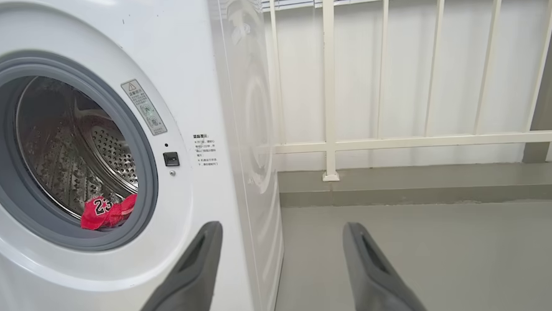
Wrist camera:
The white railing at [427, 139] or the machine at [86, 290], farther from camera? My answer is the white railing.
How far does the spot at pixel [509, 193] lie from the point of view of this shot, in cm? 124.2 cm.
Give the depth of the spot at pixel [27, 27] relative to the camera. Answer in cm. Close to 45.6 cm.
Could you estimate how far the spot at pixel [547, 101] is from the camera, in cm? It's roughly 130.5 cm from the lens.
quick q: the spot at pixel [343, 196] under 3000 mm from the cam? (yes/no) yes
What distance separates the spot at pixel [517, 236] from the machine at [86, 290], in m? Roughly 1.290 m.
